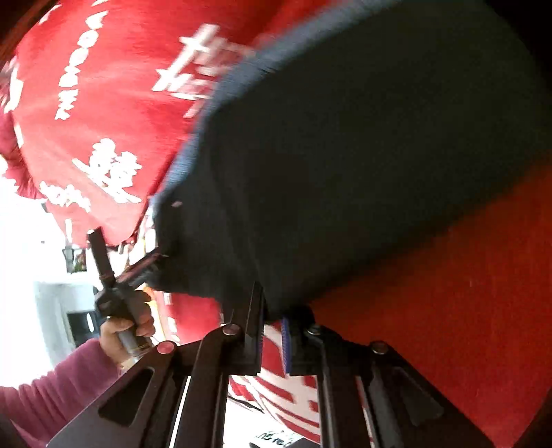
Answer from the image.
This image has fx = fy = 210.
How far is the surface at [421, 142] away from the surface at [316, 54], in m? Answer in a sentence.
The distance from the surface at [421, 142] to the surface at [316, 54] is 0.097 m.
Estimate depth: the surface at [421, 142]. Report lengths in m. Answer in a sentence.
The range from the camera to the surface at [421, 142] is 0.074 m.
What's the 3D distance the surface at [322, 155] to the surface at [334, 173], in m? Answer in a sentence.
The Euclidean distance from the surface at [322, 155] to the surface at [334, 173] measures 0.014 m.
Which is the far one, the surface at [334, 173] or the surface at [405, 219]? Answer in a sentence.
Between the surface at [405, 219] and the surface at [334, 173], the one that lies farther from the camera is the surface at [334, 173].
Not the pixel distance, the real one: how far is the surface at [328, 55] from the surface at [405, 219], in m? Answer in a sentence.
Going straight from the surface at [328, 55] to the surface at [405, 219] covers 0.116 m.
